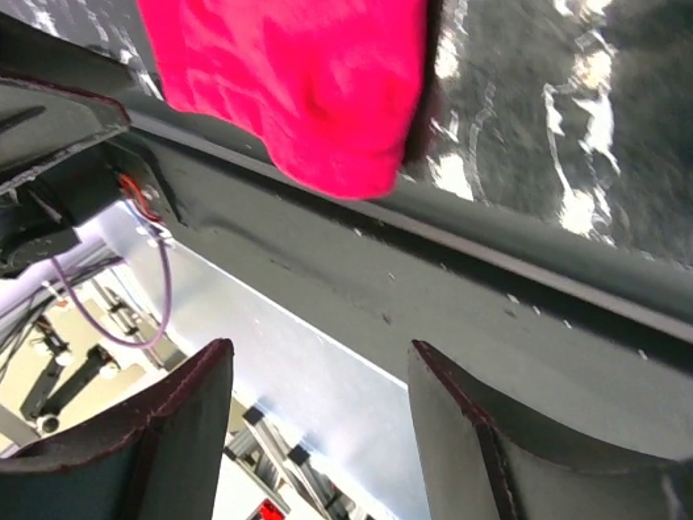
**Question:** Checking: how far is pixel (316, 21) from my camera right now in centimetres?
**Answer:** It's roughly 18.1cm from the lens.

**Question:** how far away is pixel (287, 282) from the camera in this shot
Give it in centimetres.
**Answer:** 36.8cm from the camera.

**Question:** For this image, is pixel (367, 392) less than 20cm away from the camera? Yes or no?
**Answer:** No

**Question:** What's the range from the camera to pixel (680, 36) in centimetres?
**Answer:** It's 12.0cm away.

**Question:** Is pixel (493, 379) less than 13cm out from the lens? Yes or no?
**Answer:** No

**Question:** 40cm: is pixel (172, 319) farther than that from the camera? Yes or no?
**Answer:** Yes

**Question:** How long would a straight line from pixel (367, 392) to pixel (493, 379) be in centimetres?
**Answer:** roughly 15.9cm

